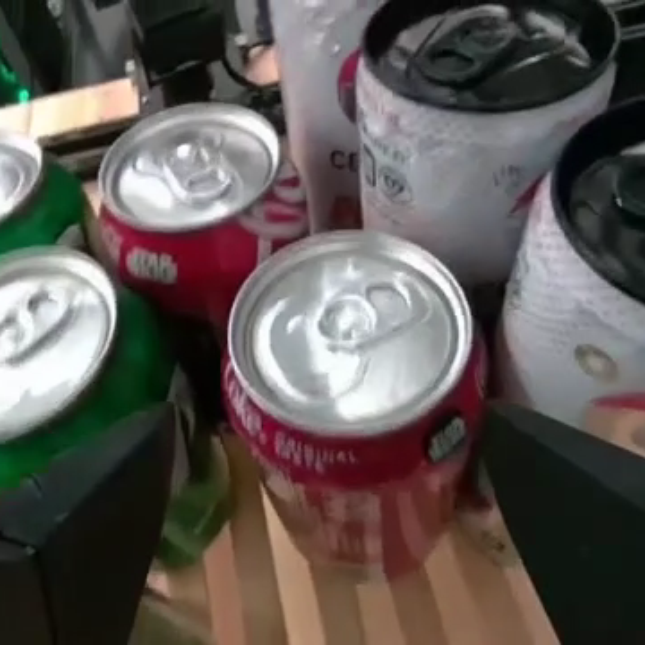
<question>If each half of the frame held a separate inventory, which half's inventory, left or right, would contain the green can at pixel [20, 359]? Answer in JSON.</question>
<answer>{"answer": "left"}</answer>
<question>Which side of the red can at pixel [352, 387], left or right in the image, would need padding to protect it from a sideways knock against the green can at pixel [20, 359]? Answer in JSON.</question>
<answer>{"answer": "left"}</answer>
